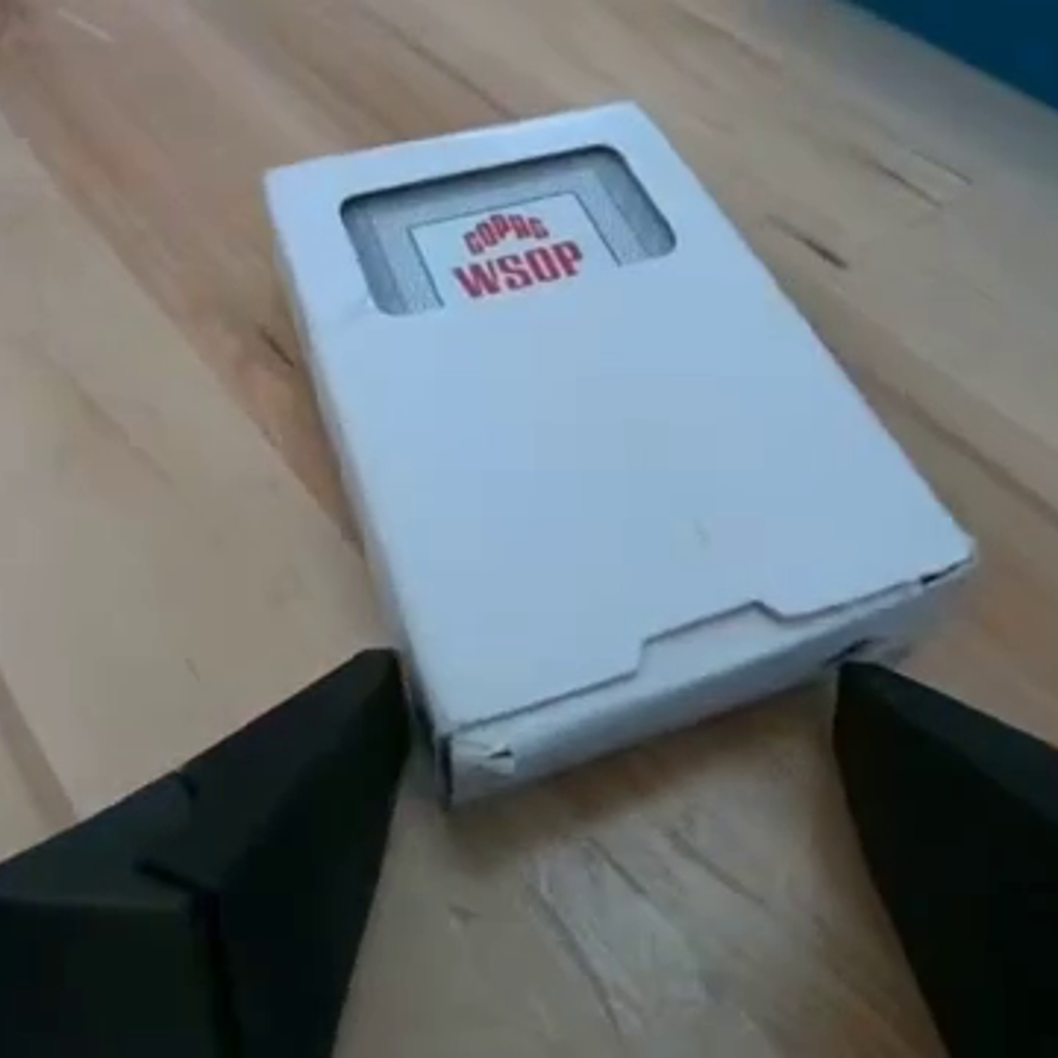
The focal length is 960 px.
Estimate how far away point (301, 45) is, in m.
0.175
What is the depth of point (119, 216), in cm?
14.7
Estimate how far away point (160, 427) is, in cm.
12.5
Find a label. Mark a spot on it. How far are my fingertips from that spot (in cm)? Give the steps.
Where the fingertips would meet: pixel (623, 697), depth ~ 10.9 cm
Label: pixel (501, 251), depth ~ 12.3 cm
Forward = object depth - fingertip depth = 12.3 - 10.9 = 1.4 cm
Right of the fingertips ~ -1.4 cm
Down from the fingertips ~ -5.5 cm
Straight-line distance = sqrt(forward**2 + right**2 + down**2) = sqrt(1.4**2 + (-1.4)**2 + (-5.5)**2) = 5.8 cm
